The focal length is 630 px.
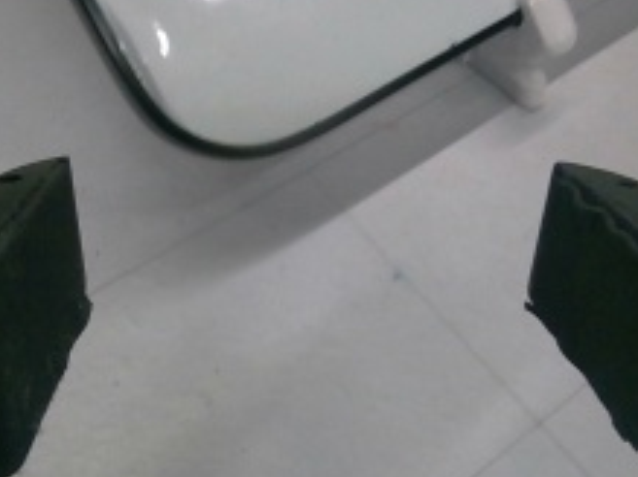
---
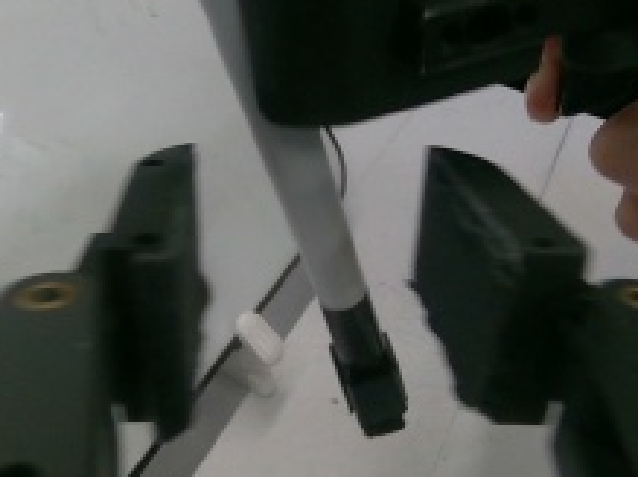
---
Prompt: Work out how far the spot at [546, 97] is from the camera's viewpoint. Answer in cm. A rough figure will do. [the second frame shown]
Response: 16 centimetres

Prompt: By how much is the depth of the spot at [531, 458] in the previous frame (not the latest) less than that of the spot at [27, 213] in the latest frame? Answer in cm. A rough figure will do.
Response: 4 centimetres

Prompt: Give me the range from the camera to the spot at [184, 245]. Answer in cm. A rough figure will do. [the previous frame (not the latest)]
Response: 17 centimetres

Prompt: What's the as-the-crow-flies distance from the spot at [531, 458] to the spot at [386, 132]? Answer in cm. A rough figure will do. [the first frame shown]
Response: 10 centimetres

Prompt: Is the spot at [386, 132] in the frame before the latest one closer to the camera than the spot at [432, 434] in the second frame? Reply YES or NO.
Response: YES

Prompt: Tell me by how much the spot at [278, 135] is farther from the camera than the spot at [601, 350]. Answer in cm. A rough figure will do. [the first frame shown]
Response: 6 centimetres

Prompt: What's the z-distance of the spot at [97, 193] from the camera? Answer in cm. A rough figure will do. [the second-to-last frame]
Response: 18 centimetres

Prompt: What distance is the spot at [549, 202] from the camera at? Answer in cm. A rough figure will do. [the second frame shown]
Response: 38 centimetres

